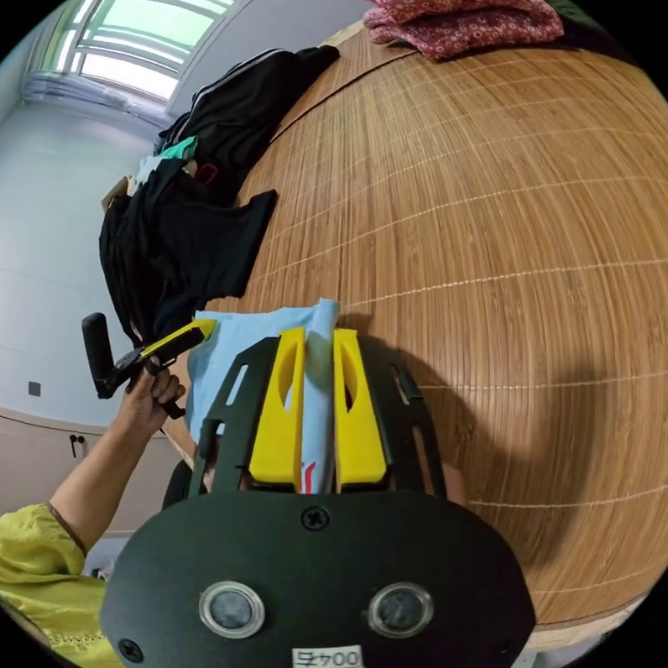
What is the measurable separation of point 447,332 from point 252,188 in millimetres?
657

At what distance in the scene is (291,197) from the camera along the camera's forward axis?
1.340 ft

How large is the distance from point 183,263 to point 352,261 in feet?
1.89

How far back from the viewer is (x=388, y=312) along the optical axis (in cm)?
22.4

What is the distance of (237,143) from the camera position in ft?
1.84

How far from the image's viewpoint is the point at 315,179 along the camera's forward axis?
1.223 feet

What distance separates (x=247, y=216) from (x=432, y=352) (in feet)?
1.65

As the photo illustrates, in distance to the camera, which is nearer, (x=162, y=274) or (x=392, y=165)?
(x=392, y=165)

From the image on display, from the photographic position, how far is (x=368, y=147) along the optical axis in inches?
11.65

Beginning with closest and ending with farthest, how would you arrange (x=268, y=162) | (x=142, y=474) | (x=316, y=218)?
(x=316, y=218), (x=268, y=162), (x=142, y=474)

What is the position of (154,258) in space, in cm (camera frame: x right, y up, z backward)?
(-54.9, 23.7, -56.8)

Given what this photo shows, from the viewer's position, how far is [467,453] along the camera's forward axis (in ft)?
0.48

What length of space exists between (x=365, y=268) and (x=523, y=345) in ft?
0.58

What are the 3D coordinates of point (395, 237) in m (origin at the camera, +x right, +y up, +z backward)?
(0.067, 0.103, -0.236)

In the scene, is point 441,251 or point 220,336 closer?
point 441,251

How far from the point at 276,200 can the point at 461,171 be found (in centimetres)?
38.0

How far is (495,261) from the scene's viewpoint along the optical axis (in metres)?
0.17

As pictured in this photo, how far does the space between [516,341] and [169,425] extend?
888 mm

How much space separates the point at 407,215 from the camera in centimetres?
23.0

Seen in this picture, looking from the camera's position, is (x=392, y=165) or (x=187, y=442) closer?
(x=392, y=165)

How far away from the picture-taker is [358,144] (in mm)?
312

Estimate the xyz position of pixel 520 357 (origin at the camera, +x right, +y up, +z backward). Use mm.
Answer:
(138, -16, -140)

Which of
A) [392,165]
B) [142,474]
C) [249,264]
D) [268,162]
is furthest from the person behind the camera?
[142,474]
